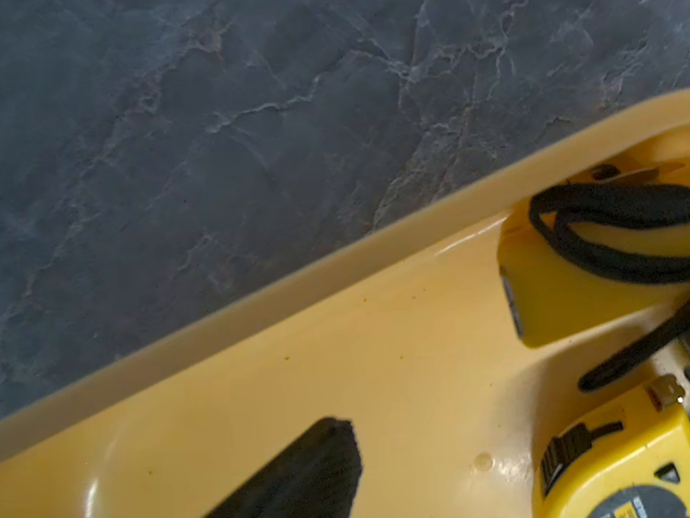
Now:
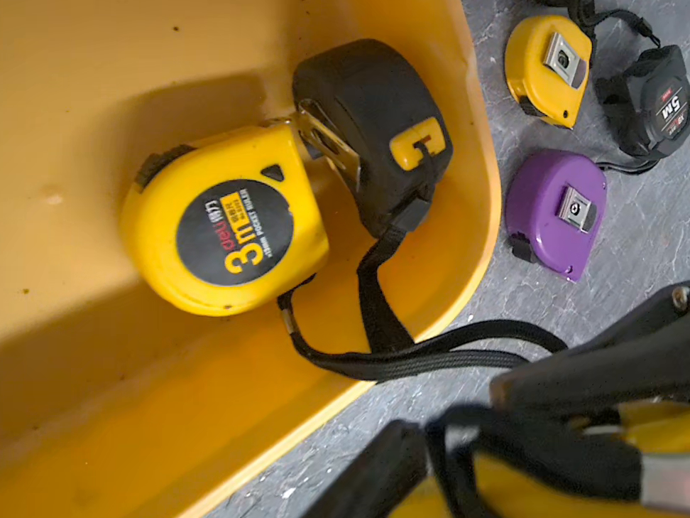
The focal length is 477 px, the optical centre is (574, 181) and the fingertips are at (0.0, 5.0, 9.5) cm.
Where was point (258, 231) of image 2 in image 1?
out of view
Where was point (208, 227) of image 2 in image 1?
out of view
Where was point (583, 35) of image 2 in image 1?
out of view
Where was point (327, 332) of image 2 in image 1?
out of view
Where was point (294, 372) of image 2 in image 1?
out of view
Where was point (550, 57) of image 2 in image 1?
out of view
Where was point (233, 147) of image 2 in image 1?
[625, 449]
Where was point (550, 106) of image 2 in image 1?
out of view
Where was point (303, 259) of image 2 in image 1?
out of view
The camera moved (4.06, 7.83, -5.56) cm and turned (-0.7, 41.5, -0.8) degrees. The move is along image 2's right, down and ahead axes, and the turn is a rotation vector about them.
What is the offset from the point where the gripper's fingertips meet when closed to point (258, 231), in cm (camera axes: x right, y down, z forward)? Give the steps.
Same point in image 1: out of view, so can't triangulate
Depth by eye ≈ 17.4 cm
Right of the camera = (x - centre x) · depth / focal length = (258 - 574) · 17.4 / 477 = -11.5 cm
Down from the camera = (y - centre y) · depth / focal length = (231 - 181) · 17.4 / 477 = 1.8 cm
From the fingertips = (right, down, depth) - fingertips = (-11.5, 1.8, 17.4) - (0.0, 5.0, 9.5) = (-11.5, -3.2, 7.9) cm
Would closing now pinch that exact spot? no
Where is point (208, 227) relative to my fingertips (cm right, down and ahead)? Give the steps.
Same point in image 1: out of view, so can't triangulate
Depth by eye ≈ 16.3 cm
Right of the camera = (x - centre x) · depth / focal length = (208 - 574) · 16.3 / 477 = -12.5 cm
Down from the camera = (y - centre y) · depth / focal length = (227 - 181) · 16.3 / 477 = 1.6 cm
From the fingertips = (right, down, depth) - fingertips = (-12.5, 1.6, 16.3) - (0.0, 5.0, 9.5) = (-12.5, -3.4, 6.8) cm
Would closing now pinch that exact spot? no
